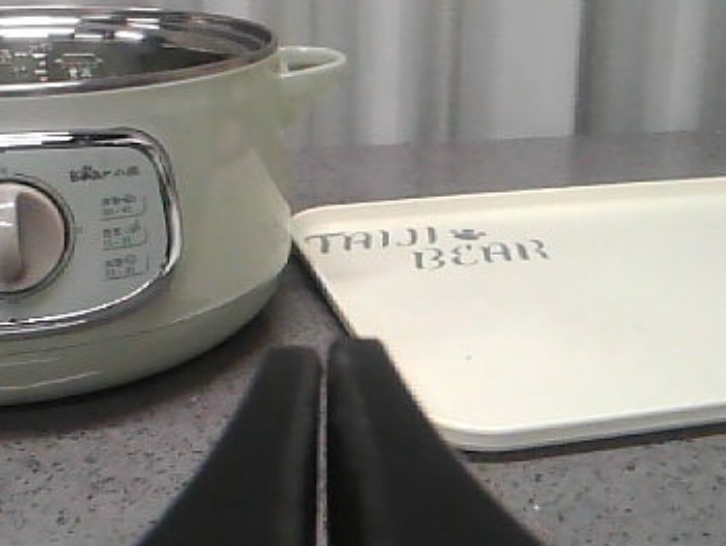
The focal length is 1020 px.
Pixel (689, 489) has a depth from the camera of 38 cm.
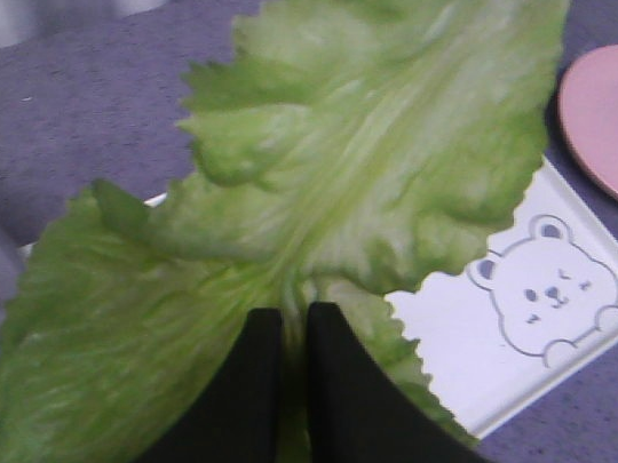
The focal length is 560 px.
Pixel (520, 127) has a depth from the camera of 12 cm.
